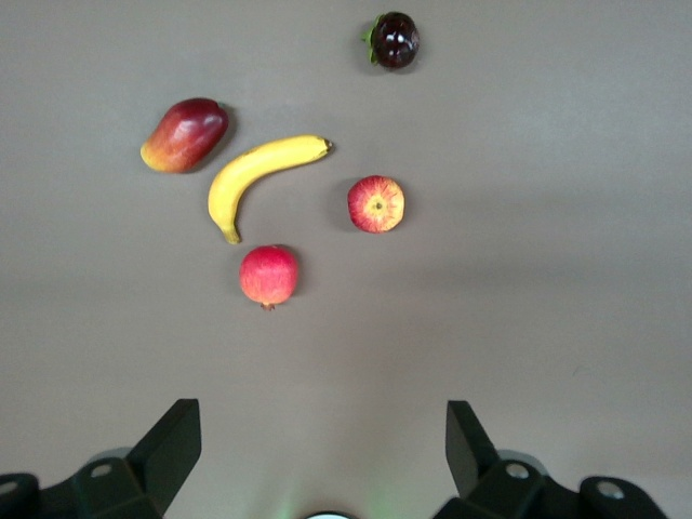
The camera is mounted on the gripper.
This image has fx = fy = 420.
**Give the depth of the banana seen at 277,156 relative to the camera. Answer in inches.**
20.9 in

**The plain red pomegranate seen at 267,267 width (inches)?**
3.1 in

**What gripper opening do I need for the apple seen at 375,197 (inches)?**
2.7 in

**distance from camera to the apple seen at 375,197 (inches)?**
20.3 in

